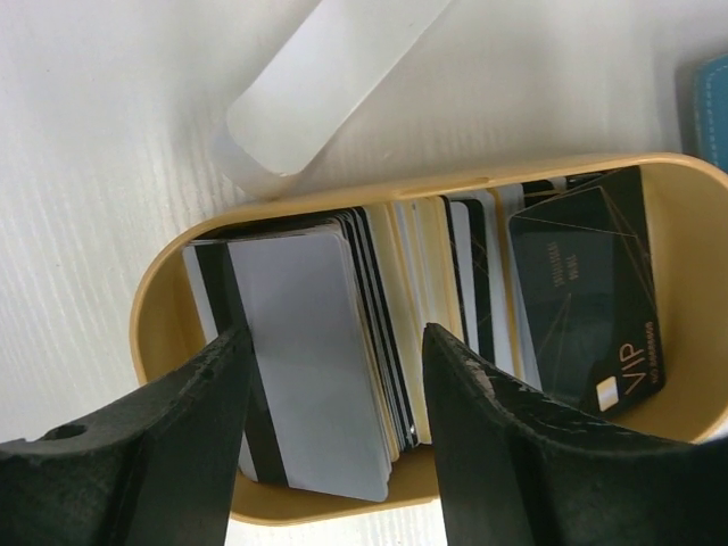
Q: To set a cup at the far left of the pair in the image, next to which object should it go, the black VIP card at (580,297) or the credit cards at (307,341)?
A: the credit cards
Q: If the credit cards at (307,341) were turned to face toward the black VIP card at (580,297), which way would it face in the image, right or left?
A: right
